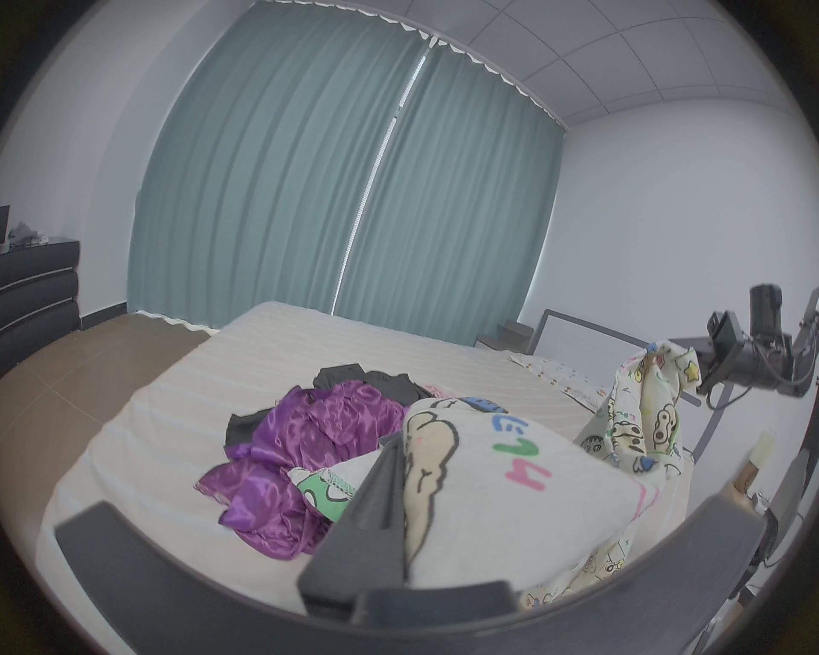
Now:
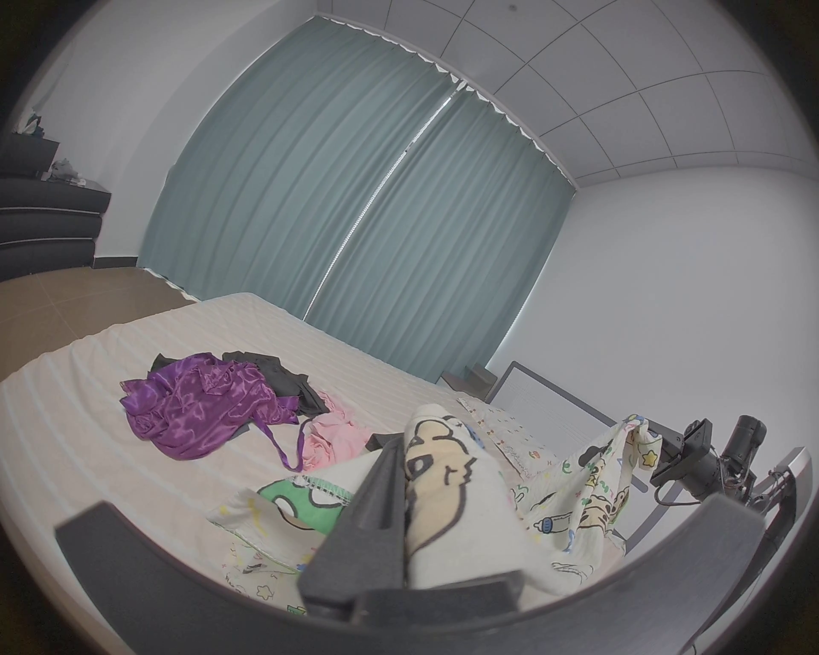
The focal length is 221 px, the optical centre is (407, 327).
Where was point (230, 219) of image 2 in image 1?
[220, 230]
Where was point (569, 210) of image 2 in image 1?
[563, 152]
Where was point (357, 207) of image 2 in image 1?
[360, 183]
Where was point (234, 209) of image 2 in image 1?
[222, 217]
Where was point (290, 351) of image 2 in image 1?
[356, 352]
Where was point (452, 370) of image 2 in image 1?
[486, 331]
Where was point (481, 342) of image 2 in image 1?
[508, 297]
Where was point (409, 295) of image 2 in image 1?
[433, 264]
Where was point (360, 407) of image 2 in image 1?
[454, 390]
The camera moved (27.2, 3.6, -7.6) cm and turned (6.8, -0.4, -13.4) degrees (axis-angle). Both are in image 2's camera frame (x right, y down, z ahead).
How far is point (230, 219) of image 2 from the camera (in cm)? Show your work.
In image 1: (220, 230)
Lens distortion: too large to triangulate
Depth ≈ 126.7 cm
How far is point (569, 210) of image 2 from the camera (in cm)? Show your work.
In image 1: (563, 152)
Lens distortion: too large to triangulate
Depth ≈ 183.7 cm
